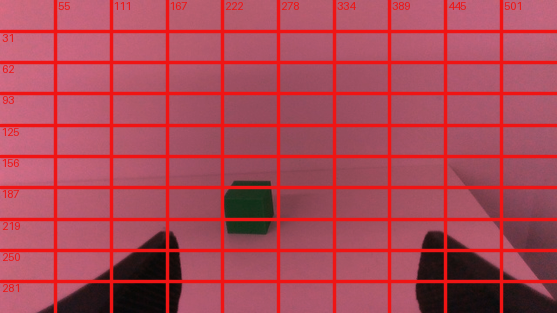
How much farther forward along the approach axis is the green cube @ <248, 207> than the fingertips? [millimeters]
328 mm
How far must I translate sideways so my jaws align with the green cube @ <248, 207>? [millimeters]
42 mm to the left
